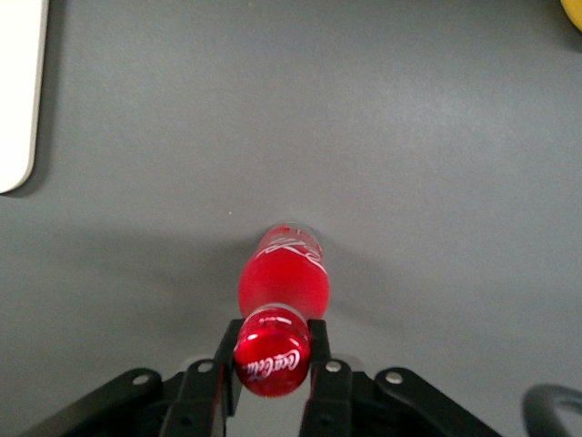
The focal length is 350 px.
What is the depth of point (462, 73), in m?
0.289
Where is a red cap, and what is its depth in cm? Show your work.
Position in the image: (274, 348)
Edges: (272, 304), (272, 396)
Size in pixels = 396 − 304 = 92 px
Real size ≈ 3.2 cm
Distance = focal length × real size ÷ size in pixels = 350 × 3.2 ÷ 92 = 12.2 cm
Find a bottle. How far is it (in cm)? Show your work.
Position in the image: (284, 284)
Edges: (240, 306), (324, 312)
Size in pixels = √((324 − 240)² + (312 − 306)²) = 84 px
Real size ≈ 4.2 cm
Distance = focal length × real size ÷ size in pixels = 350 × 4.2 ÷ 84 = 17.5 cm
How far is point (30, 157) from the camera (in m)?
0.297
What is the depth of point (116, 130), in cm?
29.8
